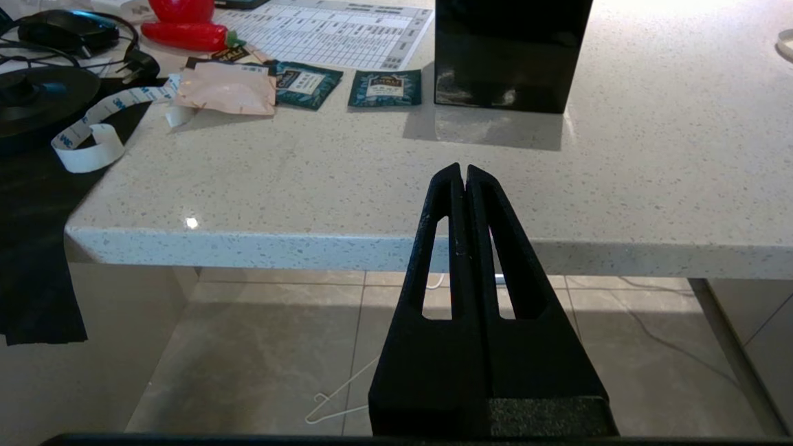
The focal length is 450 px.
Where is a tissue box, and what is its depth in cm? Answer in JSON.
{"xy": [513, 27], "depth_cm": 40.4}
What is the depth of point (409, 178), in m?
0.38
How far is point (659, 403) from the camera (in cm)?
114.9
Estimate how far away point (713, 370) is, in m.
1.21
